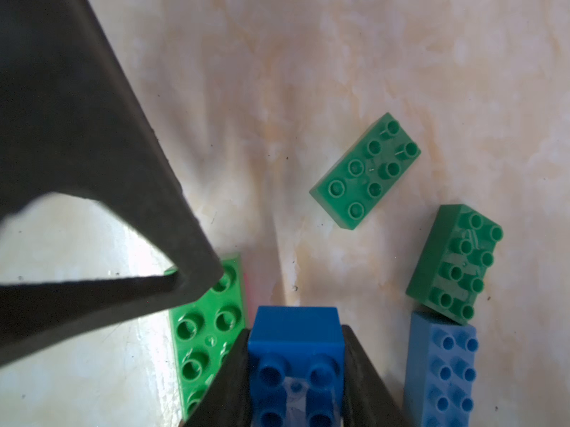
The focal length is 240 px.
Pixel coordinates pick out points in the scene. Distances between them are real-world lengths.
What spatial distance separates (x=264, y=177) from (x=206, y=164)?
35mm

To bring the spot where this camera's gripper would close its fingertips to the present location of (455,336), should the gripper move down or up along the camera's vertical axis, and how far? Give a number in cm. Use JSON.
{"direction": "down", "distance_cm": 2.2}

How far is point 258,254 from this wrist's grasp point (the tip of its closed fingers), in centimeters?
6.3

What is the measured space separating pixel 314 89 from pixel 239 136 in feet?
0.188

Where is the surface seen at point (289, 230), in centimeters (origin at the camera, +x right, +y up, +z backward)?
(0.3, -1.0, -15.2)

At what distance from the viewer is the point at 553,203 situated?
0.174 m

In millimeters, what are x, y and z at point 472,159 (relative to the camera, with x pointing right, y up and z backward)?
(137, 37, -167)

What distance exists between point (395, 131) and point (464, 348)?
127 mm

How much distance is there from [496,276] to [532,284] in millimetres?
32

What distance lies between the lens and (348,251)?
156mm

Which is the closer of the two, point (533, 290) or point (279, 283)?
point (279, 283)

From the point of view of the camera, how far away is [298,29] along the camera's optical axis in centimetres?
15.4

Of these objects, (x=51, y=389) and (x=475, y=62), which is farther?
(x=475, y=62)

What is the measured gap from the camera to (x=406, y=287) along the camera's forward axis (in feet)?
0.523

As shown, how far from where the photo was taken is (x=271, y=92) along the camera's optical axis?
152 millimetres

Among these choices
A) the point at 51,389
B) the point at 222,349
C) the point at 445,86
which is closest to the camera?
the point at 222,349

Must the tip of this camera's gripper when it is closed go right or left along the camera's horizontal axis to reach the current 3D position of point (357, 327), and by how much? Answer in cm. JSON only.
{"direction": "right", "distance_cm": 4.2}

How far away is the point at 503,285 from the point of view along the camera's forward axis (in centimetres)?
16.8

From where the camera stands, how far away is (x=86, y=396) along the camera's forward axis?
139mm

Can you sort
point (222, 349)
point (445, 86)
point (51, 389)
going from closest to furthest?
point (222, 349)
point (51, 389)
point (445, 86)

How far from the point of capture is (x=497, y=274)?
16.8 centimetres

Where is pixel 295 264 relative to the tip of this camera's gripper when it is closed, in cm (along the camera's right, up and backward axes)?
(0.1, 1.8, -5.6)

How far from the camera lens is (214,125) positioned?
0.486 ft

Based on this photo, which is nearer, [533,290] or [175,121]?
[175,121]

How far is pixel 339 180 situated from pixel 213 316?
90mm

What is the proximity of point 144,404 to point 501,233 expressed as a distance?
0.755 feet

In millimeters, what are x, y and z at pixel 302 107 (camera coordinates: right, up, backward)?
(12, 64, -154)
